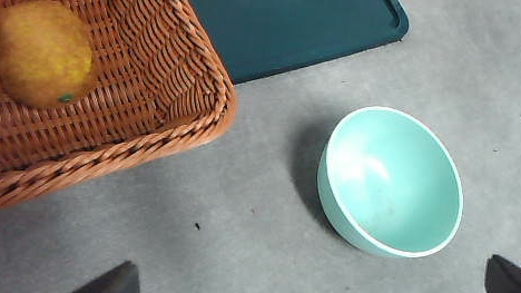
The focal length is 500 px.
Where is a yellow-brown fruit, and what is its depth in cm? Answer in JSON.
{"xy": [43, 54], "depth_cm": 29.6}
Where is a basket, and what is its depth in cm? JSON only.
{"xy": [139, 123], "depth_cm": 35.7}
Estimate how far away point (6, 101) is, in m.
0.322
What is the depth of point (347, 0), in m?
0.516
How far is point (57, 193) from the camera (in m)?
0.321
